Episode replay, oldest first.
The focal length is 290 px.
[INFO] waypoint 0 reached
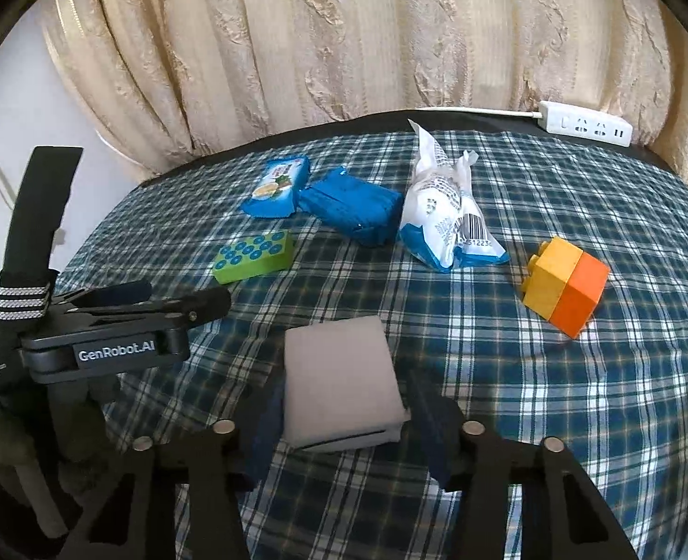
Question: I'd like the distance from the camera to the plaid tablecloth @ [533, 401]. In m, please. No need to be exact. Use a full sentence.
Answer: The z-distance from the camera to the plaid tablecloth @ [533, 401] is 0.10 meters.

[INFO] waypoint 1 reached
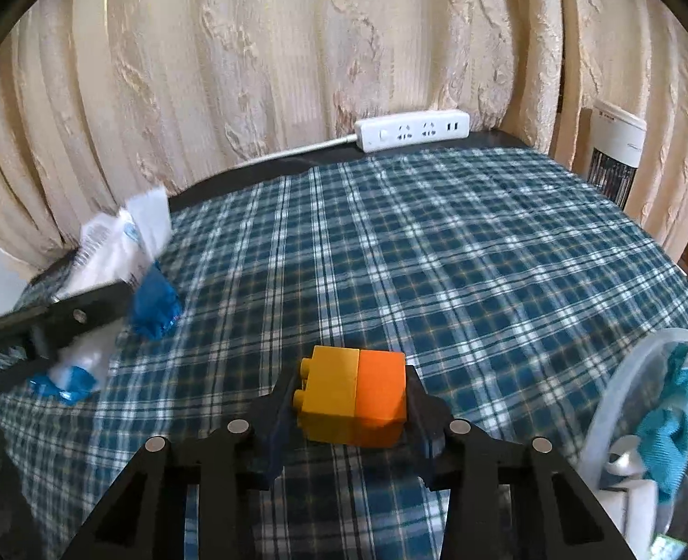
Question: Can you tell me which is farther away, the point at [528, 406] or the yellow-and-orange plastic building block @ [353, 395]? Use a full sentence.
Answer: In this photo, of the point at [528, 406] and the yellow-and-orange plastic building block @ [353, 395], the more distant one is the point at [528, 406].

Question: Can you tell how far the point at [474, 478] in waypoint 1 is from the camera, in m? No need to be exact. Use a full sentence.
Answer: The point at [474, 478] in waypoint 1 sits 0.05 meters from the camera.

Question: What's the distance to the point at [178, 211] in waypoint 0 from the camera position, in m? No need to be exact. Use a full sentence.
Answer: Along the camera's viewing axis, the point at [178, 211] in waypoint 0 is 0.35 meters out.

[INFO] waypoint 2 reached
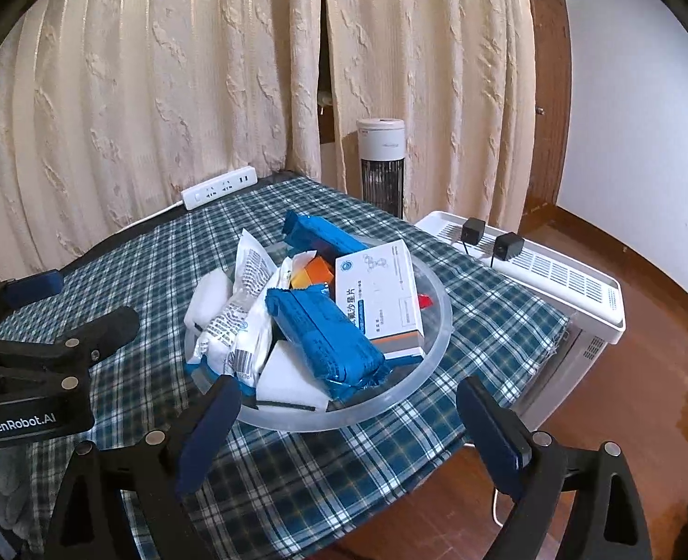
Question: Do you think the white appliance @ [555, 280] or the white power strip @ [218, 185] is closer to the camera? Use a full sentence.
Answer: Of the two, the white appliance @ [555, 280] and the white power strip @ [218, 185], the one nearest the camera is the white appliance.

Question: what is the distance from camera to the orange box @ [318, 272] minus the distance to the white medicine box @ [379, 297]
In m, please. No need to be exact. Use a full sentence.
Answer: The orange box @ [318, 272] sits deeper in the scene than the white medicine box @ [379, 297], by 0.04 meters.

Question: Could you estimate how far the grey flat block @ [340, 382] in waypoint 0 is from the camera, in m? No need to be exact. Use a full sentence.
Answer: From the lens, the grey flat block @ [340, 382] in waypoint 0 is about 0.10 meters away.

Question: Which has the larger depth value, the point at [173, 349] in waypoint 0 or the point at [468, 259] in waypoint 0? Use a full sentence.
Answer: Looking at the point at [173, 349] in waypoint 0 and the point at [468, 259] in waypoint 0, the one further back is the point at [468, 259] in waypoint 0.

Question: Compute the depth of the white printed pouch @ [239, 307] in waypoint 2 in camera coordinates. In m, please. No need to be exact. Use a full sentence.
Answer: The white printed pouch @ [239, 307] in waypoint 2 sits 0.20 meters from the camera.

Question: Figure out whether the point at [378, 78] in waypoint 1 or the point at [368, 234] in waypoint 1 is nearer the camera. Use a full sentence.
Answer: Looking at the point at [368, 234] in waypoint 1 and the point at [378, 78] in waypoint 1, the camera sits closer to the point at [368, 234] in waypoint 1.

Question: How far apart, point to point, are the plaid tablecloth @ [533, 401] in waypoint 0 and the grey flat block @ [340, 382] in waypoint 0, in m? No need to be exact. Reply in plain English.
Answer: Straight-line distance, the plaid tablecloth @ [533, 401] in waypoint 0 to the grey flat block @ [340, 382] in waypoint 0: 0.09 meters.

